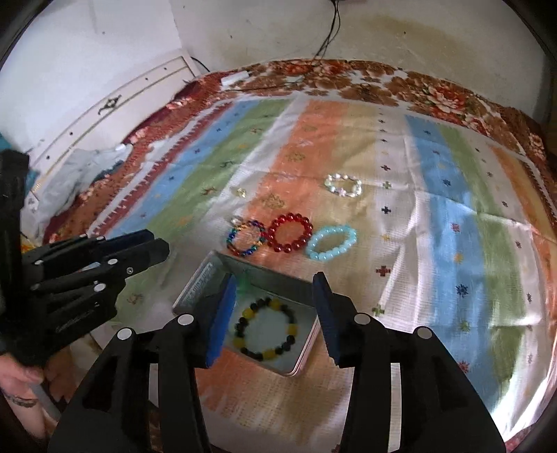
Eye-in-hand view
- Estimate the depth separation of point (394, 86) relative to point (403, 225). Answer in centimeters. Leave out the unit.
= 33.3
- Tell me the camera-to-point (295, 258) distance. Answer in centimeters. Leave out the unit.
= 29.5
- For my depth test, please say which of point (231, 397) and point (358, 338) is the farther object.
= point (231, 397)
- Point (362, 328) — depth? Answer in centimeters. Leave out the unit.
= 7.1
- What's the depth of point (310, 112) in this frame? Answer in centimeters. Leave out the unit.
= 56.5
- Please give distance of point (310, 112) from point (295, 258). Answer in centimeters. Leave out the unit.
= 47.7
